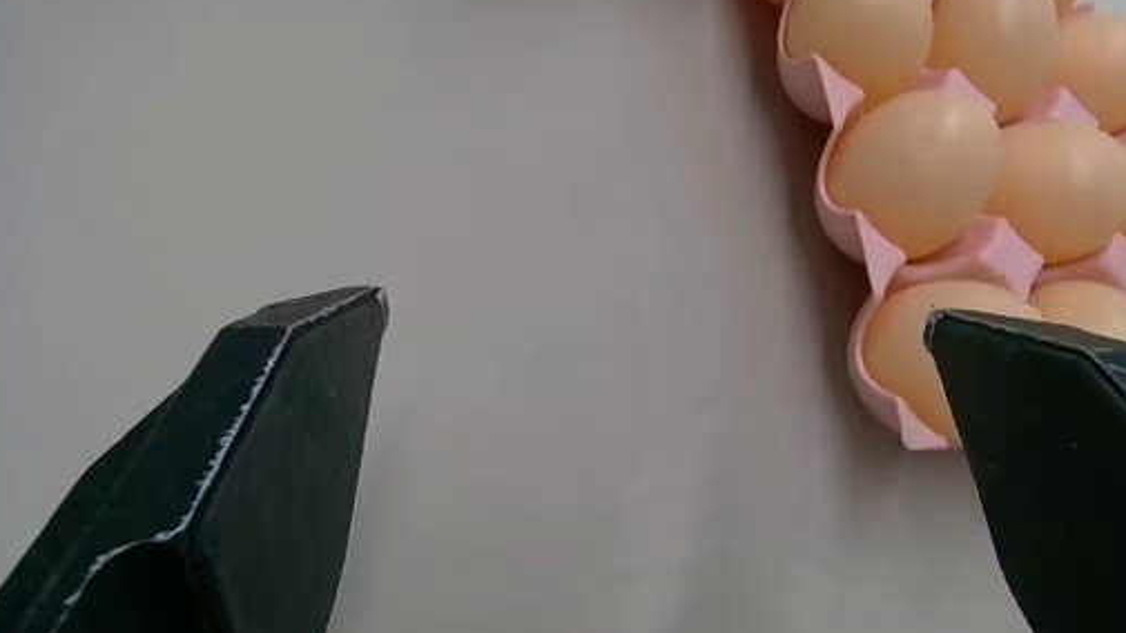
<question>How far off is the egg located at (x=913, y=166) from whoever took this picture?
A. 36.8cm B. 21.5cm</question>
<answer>B.</answer>
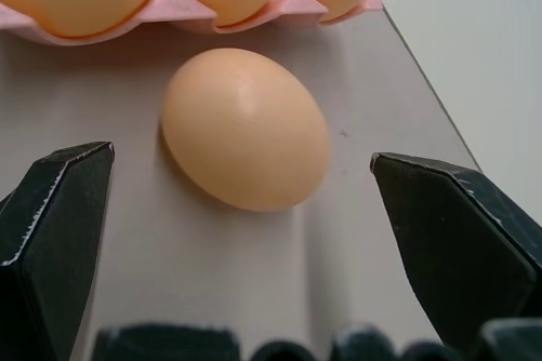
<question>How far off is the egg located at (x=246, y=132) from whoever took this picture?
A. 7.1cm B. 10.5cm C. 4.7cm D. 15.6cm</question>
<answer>B.</answer>
